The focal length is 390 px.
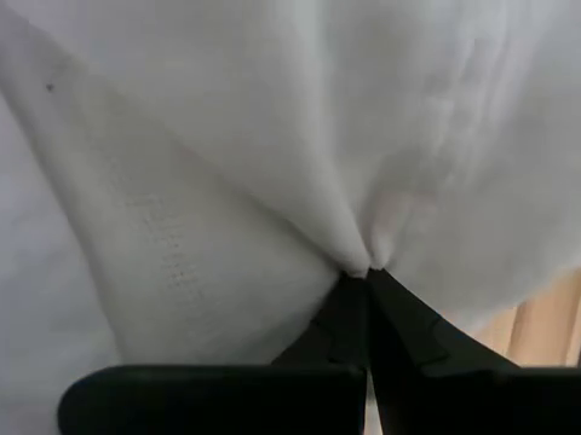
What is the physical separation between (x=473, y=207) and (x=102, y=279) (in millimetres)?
105

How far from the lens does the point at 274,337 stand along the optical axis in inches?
3.93

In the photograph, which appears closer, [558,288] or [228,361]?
[228,361]

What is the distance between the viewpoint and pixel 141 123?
0.084 m

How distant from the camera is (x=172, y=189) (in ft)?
0.285

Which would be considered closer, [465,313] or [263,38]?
[263,38]

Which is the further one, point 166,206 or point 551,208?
point 551,208

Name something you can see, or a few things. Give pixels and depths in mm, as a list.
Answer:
- white garment [368, 247]: 108 mm

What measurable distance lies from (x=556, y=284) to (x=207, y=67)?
155mm

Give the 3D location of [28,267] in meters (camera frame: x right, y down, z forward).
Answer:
(-0.050, 0.010, 0.079)

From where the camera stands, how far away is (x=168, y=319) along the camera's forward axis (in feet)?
0.294

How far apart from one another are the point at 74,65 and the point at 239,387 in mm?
72

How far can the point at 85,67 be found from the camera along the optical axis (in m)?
0.079

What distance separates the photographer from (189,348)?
0.302ft

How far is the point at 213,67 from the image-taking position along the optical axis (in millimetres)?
84

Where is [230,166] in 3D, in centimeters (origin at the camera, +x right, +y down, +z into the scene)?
(-1.3, -1.2, 9.1)

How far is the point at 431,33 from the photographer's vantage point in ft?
0.336

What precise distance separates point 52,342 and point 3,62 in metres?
0.054
